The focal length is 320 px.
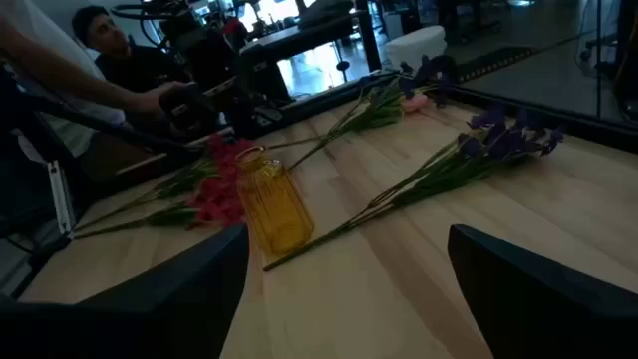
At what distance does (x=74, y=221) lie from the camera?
0.607 metres

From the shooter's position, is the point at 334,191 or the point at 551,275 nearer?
the point at 551,275

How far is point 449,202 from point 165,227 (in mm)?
397

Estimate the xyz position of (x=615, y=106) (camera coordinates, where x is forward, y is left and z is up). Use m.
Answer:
(1.937, -1.777, 0.455)

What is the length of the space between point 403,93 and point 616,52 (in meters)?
2.563

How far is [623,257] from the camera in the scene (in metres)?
0.231

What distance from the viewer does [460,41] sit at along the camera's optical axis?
440.2cm

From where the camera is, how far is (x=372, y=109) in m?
0.581

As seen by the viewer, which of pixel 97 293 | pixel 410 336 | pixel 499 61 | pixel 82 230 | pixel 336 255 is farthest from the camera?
pixel 499 61

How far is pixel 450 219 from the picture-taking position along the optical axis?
31.7 cm

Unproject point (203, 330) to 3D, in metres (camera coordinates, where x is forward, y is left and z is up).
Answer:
(0.075, 0.027, -0.035)

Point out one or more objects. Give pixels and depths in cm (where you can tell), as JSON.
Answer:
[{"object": "person", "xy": [101, 41]}, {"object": "yellow vase", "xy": [274, 203], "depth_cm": 32.5}]

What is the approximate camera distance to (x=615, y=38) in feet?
7.969

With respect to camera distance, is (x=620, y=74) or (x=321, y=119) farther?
(x=620, y=74)

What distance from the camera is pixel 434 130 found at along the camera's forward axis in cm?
49.3

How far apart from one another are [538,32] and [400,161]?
425.4 cm

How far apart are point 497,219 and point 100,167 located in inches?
30.53

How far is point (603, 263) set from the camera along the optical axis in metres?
0.231
